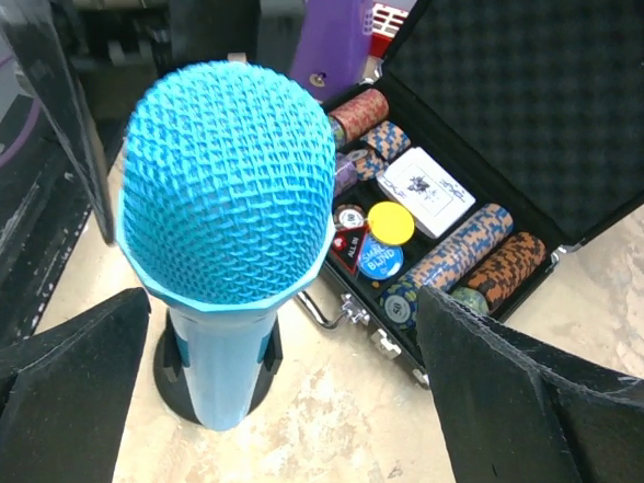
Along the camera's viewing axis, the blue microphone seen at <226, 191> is 8 cm out.
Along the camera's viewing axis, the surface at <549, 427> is 8 cm out.
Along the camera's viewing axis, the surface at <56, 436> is 9 cm out.
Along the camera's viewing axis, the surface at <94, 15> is 21 cm out.
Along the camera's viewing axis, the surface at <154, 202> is 8 cm out.
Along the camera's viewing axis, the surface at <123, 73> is 24 cm out.
